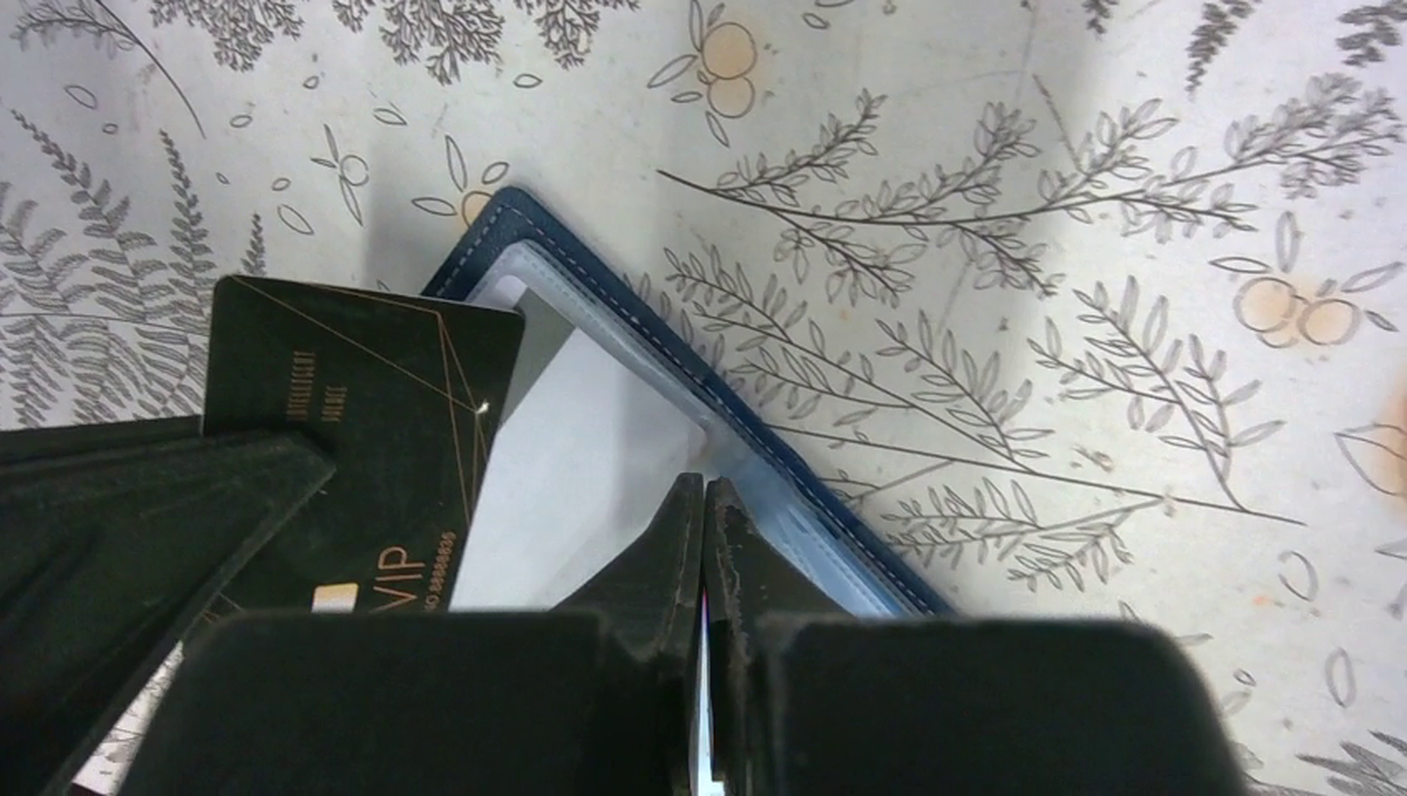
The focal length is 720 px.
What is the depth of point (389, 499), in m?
0.153
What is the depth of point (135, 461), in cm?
11.6
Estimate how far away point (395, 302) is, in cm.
13.6
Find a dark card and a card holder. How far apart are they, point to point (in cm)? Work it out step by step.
Dark card: at (364, 368), depth ≈ 13.8 cm
Card holder: at (520, 247), depth ≈ 15.1 cm
Difference across the image ≈ 3.7 cm
Depth difference = 15.1 - 13.8 = 1.3 cm
Distance = √(difference across the image² + depth difference²) = √(3.7² + 1.3²) = 3.9 cm
